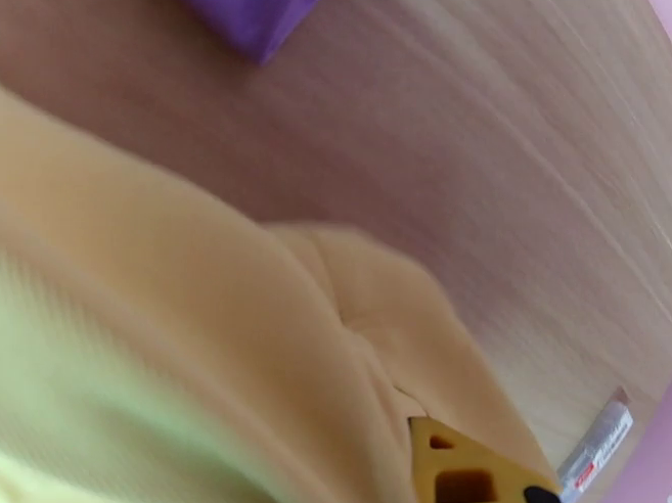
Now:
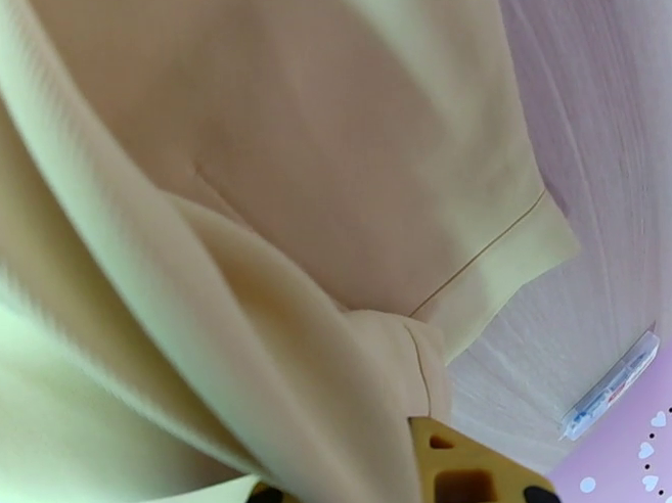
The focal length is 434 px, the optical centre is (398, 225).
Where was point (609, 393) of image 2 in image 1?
[571, 480]
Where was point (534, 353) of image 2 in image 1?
hidden
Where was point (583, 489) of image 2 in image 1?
out of view
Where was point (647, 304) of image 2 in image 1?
[587, 381]
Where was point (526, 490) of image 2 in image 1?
on the gripper
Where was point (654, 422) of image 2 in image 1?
out of view
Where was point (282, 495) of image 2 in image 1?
on the gripper
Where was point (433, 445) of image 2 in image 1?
on the gripper
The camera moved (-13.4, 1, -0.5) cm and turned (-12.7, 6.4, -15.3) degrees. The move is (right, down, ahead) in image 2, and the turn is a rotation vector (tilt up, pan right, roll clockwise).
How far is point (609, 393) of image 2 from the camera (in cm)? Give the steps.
Match in image 1: (571, 480)
Lens distortion: too large to triangulate
Depth ≈ 33.0 cm
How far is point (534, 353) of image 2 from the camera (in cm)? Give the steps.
Match in image 1: hidden, so can't triangulate
Depth ≈ 23.4 cm
